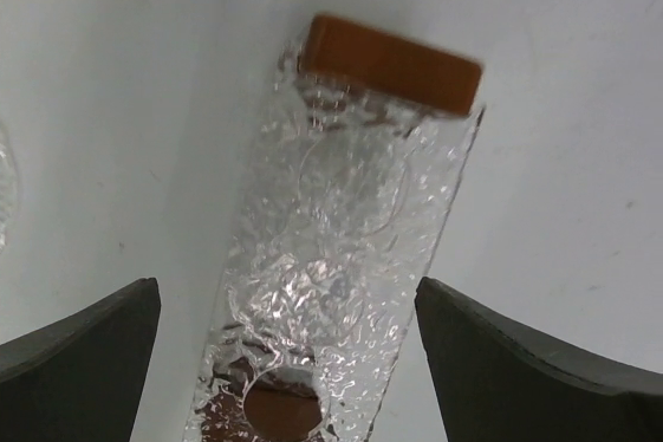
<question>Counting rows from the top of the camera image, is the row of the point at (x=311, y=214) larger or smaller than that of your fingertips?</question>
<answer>smaller</answer>
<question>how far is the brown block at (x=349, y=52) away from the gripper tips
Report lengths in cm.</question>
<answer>8.0 cm</answer>
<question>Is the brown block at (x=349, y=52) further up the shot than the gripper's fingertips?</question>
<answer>yes</answer>
